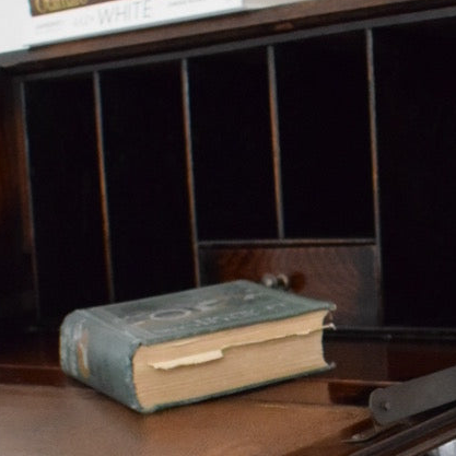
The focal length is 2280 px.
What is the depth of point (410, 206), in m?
1.885
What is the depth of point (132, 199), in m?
2.119
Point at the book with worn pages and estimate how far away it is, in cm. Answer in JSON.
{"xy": [193, 345], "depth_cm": 164.1}
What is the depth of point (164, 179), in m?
2.147
